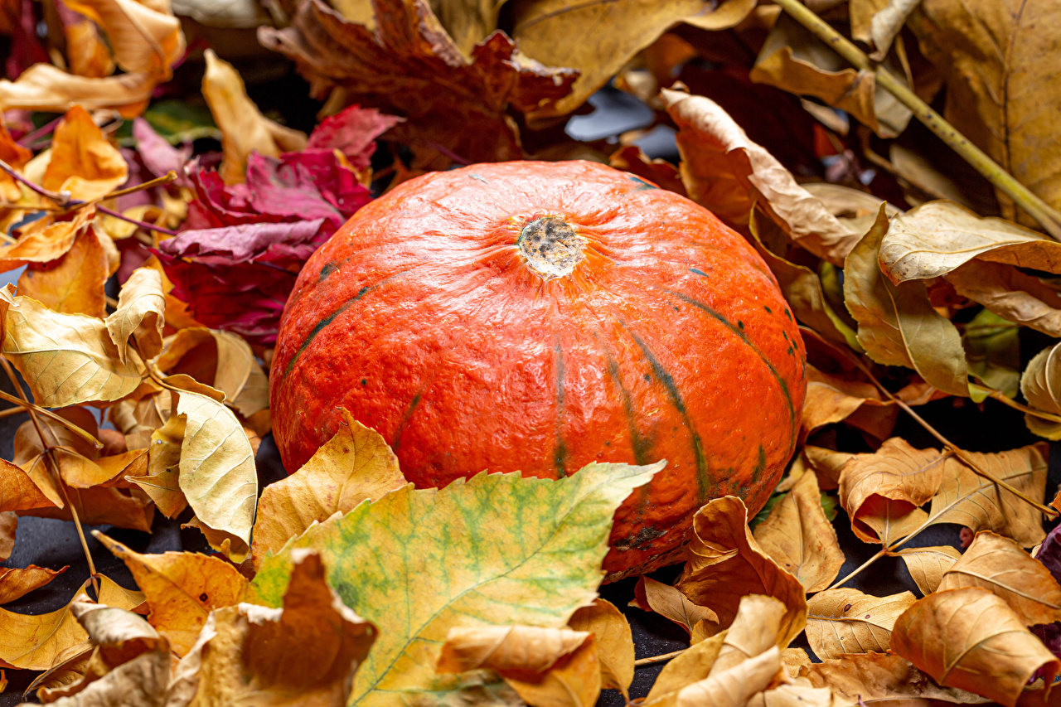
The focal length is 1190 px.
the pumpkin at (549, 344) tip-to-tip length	16.7 cm
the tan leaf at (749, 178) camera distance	44.5 cm
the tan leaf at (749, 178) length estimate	9.3 cm
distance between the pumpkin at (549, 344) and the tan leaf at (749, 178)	12.5 cm
